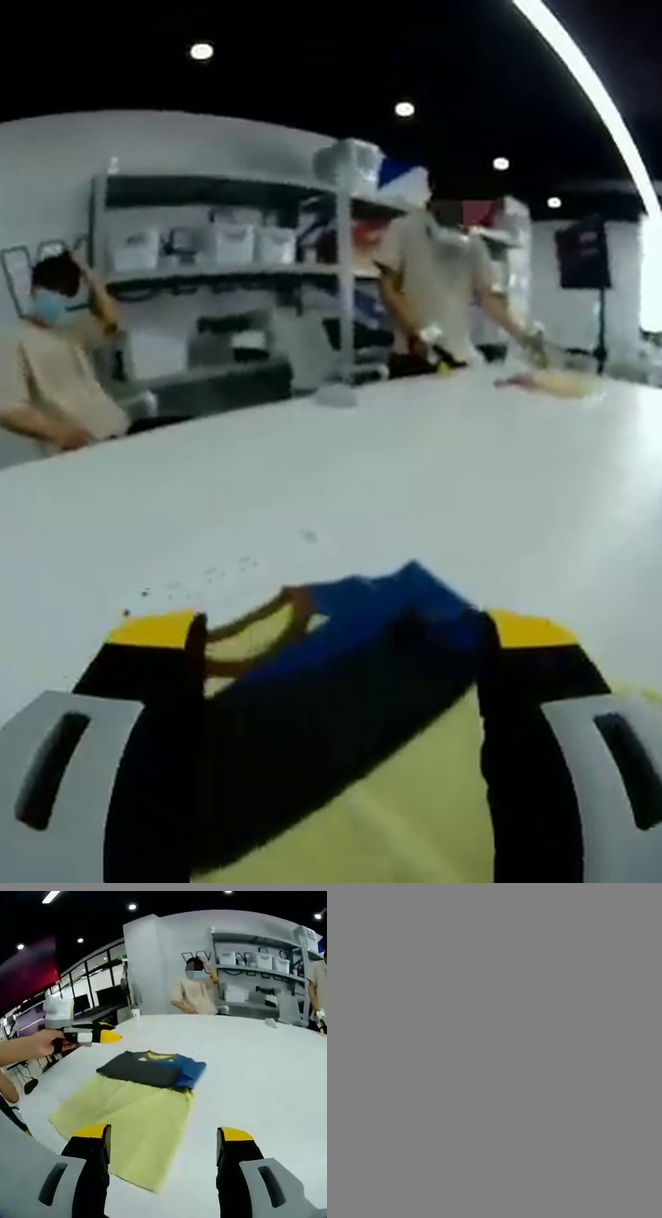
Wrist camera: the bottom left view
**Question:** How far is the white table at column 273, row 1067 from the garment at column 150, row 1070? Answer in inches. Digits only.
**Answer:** 17.0

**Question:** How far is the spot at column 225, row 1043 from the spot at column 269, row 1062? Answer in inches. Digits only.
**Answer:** 8.7

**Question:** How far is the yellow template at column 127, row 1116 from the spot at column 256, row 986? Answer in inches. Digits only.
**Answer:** 112.4

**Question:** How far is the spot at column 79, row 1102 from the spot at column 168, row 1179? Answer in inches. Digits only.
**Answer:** 12.9

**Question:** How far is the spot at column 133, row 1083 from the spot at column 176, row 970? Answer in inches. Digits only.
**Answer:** 105.3

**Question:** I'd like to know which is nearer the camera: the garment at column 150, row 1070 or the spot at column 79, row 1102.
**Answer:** spot at column 79, row 1102

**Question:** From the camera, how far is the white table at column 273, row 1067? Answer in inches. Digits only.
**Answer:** 15.5

